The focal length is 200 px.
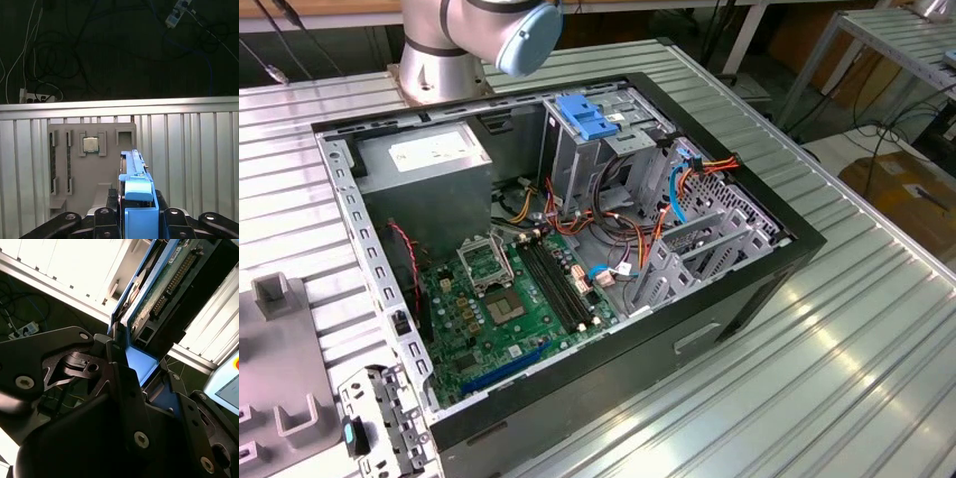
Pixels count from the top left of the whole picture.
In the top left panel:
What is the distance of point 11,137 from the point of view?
472 millimetres

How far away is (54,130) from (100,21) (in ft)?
3.577

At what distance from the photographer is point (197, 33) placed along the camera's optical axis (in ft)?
4.275

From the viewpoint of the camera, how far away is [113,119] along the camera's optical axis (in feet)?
1.544

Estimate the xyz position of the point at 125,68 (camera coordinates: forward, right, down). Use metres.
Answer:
(1.312, 0.038, -0.342)

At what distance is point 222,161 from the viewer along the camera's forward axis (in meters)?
0.472

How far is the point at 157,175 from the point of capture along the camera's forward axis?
47.2cm

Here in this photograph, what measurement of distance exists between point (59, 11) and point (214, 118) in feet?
4.153

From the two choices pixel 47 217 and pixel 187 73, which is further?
pixel 187 73

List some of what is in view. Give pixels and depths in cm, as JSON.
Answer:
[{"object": "disk", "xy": [135, 171], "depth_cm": 16.5}, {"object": "grey fixture tray", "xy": [72, 171], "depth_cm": 46.2}, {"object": "ribbed aluminium worktop", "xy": [204, 159], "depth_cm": 47.2}, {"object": "processor chip", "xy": [90, 144], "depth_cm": 45.1}]

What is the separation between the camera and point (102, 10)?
1.304 metres

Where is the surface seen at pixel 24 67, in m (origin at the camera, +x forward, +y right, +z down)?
(1.321, -0.631, -0.346)

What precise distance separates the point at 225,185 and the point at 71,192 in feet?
1.215

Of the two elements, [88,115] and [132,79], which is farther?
[132,79]

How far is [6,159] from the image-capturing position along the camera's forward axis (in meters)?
0.473

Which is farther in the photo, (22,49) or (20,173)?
(22,49)

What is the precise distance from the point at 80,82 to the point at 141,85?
40.7cm

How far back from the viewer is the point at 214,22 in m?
1.299
